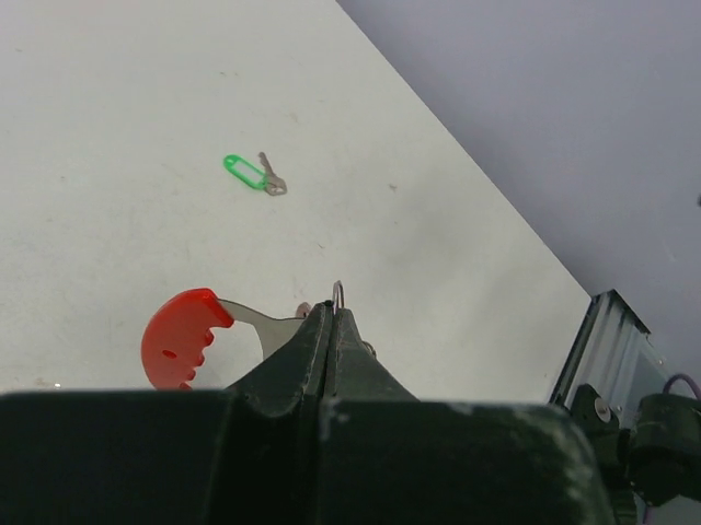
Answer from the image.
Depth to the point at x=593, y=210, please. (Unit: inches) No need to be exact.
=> around 25 inches
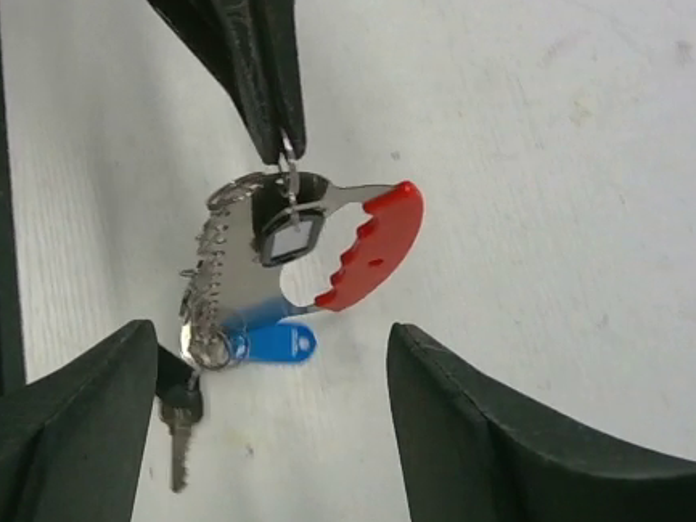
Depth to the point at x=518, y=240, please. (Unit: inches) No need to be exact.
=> around 15 inches
